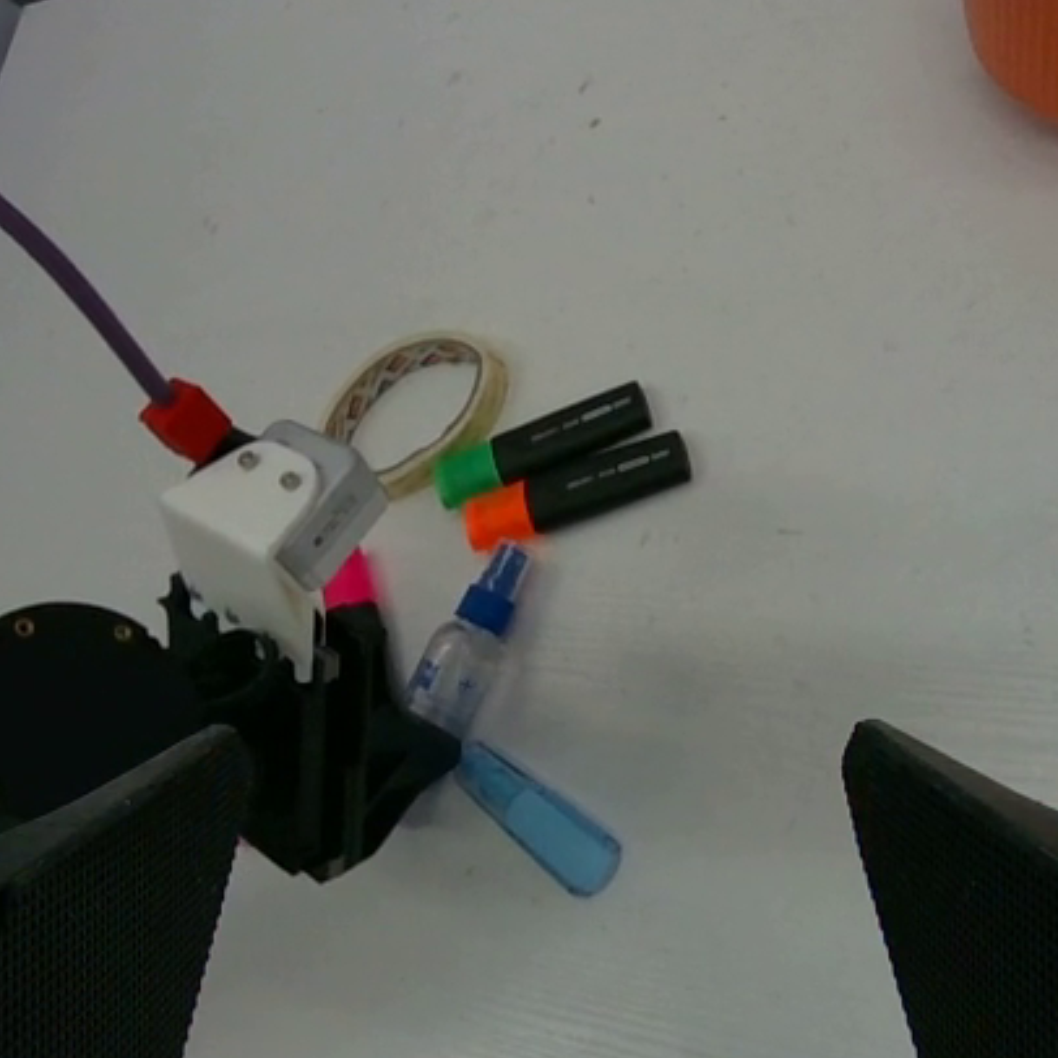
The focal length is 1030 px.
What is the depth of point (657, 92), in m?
0.51
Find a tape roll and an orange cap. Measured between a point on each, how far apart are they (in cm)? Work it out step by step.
Tape roll: at (410, 355), depth ≈ 52.3 cm
Orange cap: at (496, 517), depth ≈ 46.1 cm
Offset in the image plane ≈ 9.9 cm
Depth offset = 52.3 − 46.1 = 6.2 cm
Total distance = √(offset in the image plane² + depth offset²) = √(9.9² + 6.2²) = 11.7 cm
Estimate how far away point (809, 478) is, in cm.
41.7
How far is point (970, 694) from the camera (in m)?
0.37
